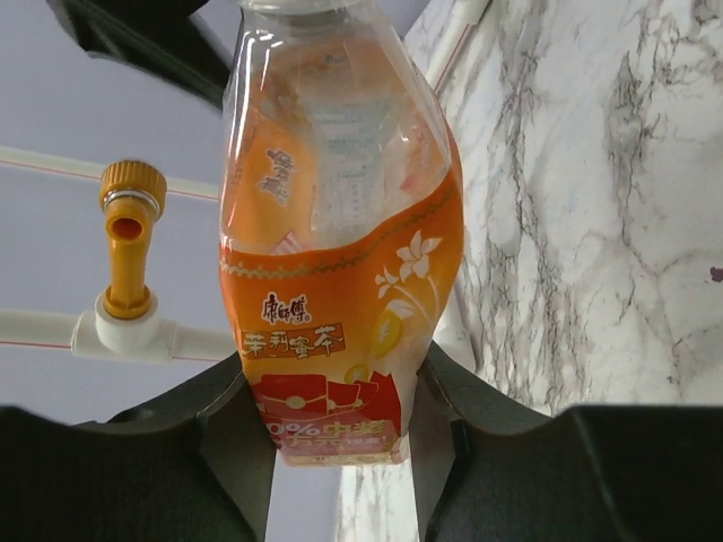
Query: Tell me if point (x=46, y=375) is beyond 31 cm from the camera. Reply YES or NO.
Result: YES
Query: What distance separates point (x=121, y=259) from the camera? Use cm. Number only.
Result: 25.8
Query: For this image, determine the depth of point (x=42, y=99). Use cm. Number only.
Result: 61.7
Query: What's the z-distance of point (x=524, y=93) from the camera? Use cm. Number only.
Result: 40.9
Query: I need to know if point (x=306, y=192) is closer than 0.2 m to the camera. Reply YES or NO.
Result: YES
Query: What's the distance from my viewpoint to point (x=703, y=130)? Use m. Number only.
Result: 0.242
